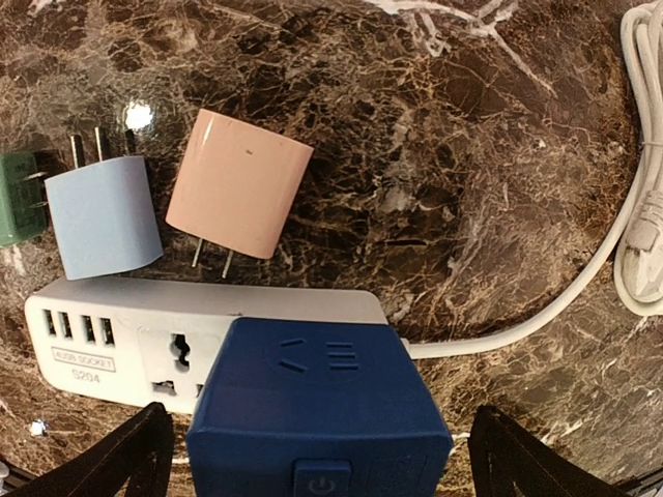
**Compute the depth of the blue plug near (316, 405) in camera coordinates. No need to be exact.**
~0.08 metres.

**Compute the depth of the pink adapter near (239, 183) in camera coordinates. No need to be exact.**
~0.11 metres.

**Compute the depth of the small white socket block near (115, 316) in camera coordinates. No need to be exact.**
~0.12 metres.

**Compute the depth of the surface at (23, 137) in camera coordinates. No need to be exact.**
~0.13 metres.

**Compute the depth of the surface at (45, 340) in camera coordinates. No need to be exact.**
~0.12 metres.

**Compute the depth of the surface at (398, 112) in camera coordinates. No need to be exact.**
~0.13 metres.

**What is the distance between the camera and the surface at (195, 60)? No need to be exact.**
~0.13 metres.

**Depth estimate for the surface at (523, 63), please. No need to be exact.**
~0.13 metres.

